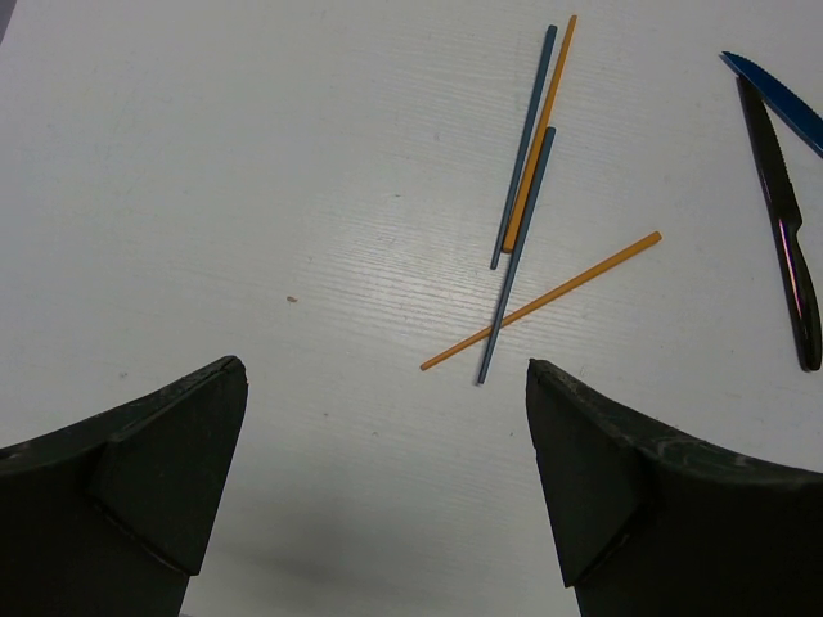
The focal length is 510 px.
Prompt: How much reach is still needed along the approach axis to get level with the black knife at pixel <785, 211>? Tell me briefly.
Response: About 19.7 centimeters.

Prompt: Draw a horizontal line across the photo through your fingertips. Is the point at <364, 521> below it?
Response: Yes.

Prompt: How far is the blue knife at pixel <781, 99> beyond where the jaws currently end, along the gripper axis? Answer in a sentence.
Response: It's 27.1 centimeters.

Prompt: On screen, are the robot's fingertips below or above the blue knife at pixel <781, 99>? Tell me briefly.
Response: The robot's fingertips appear below the blue knife at pixel <781, 99> in the image.

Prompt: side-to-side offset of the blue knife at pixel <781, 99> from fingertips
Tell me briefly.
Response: Just about 27.9 centimeters right.

